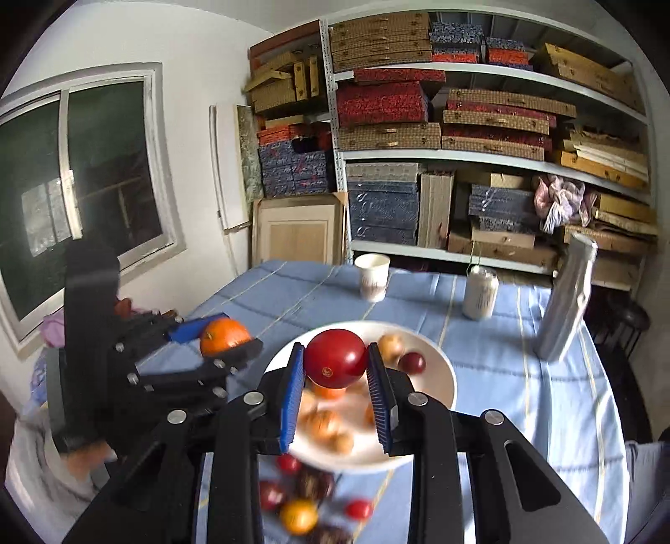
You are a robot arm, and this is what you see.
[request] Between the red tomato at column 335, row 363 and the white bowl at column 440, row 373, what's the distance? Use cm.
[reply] 26.6
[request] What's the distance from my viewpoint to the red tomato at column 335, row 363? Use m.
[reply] 0.111
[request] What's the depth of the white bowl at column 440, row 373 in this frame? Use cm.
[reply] 31.9
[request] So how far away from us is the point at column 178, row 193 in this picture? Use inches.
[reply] 45.9
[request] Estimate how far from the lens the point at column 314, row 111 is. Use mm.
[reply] 1478
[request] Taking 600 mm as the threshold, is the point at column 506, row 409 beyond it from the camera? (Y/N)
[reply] N
